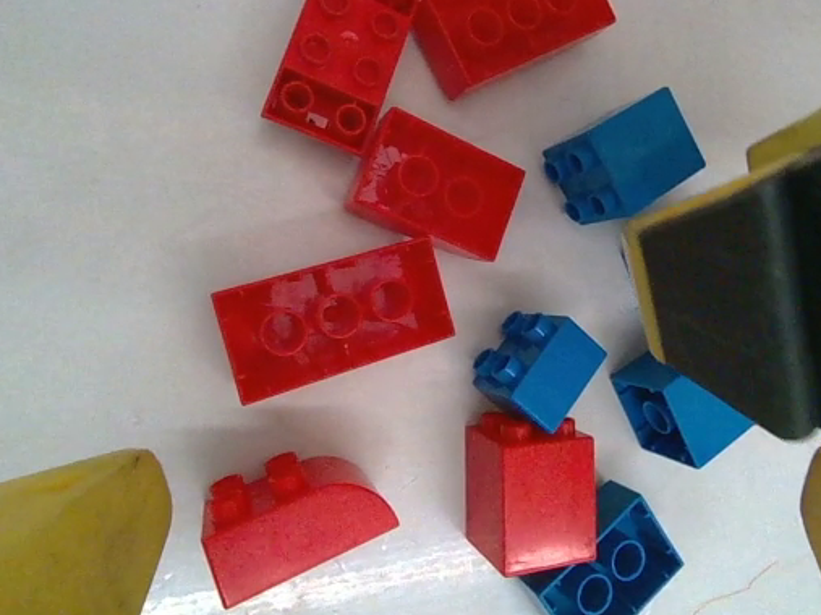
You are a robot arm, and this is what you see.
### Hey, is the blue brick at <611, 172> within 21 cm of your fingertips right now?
yes

